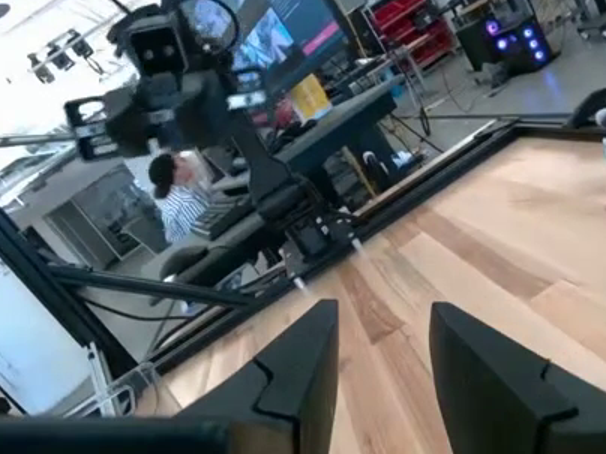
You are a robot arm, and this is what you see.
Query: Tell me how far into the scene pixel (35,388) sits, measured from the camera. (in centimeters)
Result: 425.2 cm
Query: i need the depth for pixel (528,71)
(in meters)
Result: 4.731 m
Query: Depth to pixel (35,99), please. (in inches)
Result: 171.3 in
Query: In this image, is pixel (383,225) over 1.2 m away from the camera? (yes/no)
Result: no
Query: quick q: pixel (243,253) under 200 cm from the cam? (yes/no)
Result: yes
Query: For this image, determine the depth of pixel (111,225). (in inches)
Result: 191.4 in
